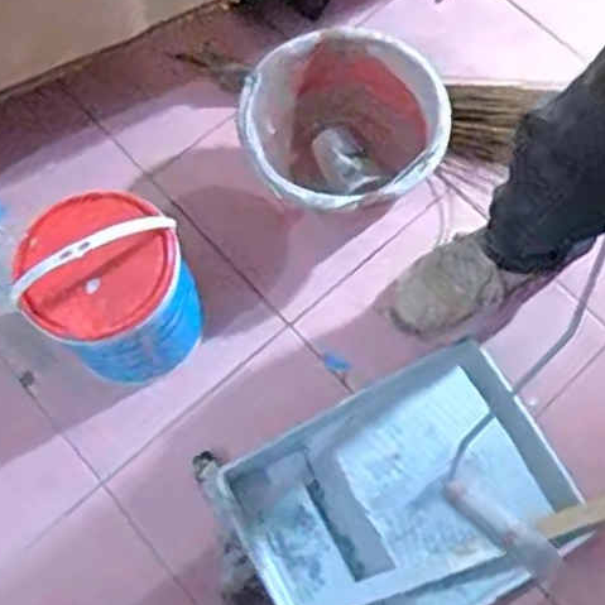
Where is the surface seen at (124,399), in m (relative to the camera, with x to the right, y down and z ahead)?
(-0.220, 0.120, 1.029)

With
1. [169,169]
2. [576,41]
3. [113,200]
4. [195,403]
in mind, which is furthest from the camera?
[576,41]

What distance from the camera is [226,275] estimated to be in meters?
1.085

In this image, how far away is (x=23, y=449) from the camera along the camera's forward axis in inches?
40.32

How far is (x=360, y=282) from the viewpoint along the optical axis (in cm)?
107.1

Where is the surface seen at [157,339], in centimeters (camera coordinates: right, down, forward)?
(-16.5, 4.2, 94.3)

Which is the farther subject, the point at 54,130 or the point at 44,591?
the point at 54,130

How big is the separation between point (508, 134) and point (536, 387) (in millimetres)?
356

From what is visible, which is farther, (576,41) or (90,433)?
(576,41)

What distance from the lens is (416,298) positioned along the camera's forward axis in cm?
101.3

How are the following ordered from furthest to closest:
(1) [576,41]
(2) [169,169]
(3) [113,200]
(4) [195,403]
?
(1) [576,41] → (2) [169,169] → (4) [195,403] → (3) [113,200]

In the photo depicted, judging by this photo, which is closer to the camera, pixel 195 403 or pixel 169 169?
pixel 195 403

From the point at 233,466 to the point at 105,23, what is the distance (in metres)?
0.513

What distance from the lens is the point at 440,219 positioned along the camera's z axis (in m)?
1.086

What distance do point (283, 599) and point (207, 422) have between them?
0.747ft

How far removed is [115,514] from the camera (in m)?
0.978

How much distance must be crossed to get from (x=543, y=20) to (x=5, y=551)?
109.8cm

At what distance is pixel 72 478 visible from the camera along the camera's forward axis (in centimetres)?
100.3

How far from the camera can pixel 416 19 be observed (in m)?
1.238

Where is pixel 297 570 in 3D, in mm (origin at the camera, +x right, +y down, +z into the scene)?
(-5, 302, 926)

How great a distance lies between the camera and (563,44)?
130.4 cm

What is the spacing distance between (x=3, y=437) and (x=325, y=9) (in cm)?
74.7

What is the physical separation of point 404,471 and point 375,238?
32.1 cm
